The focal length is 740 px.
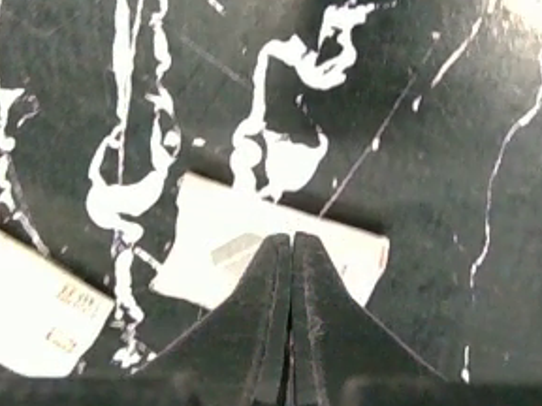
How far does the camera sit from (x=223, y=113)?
18.0 cm

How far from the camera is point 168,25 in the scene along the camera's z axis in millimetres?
169

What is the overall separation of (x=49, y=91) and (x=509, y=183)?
11.5 centimetres

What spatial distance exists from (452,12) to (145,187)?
0.298 ft

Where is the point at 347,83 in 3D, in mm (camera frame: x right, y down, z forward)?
(18, -28, 169)

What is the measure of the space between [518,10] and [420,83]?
2.7cm

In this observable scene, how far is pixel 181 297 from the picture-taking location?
8.51 inches

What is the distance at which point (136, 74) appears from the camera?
0.583ft

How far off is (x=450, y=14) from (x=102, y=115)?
0.089m

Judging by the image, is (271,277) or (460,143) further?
(460,143)

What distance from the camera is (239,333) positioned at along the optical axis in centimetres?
9.4

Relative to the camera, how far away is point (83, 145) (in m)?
0.193

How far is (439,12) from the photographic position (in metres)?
0.156

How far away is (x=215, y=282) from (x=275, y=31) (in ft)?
0.236

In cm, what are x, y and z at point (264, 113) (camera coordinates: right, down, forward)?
(-0.1, -2.2, 17.8)

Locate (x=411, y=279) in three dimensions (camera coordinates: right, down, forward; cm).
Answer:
(3.8, 2.0, 19.9)

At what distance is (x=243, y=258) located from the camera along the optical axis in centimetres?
19.5

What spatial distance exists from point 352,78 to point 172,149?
0.051 meters

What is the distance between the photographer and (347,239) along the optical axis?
19.0 centimetres
